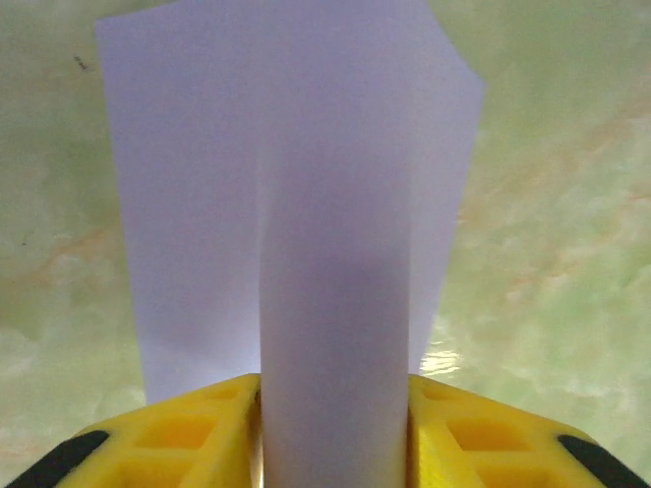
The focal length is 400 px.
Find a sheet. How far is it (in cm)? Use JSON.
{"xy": [204, 204], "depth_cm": 12.1}
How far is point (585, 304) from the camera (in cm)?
16.0
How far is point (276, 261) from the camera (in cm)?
6.3
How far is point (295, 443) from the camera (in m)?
0.066
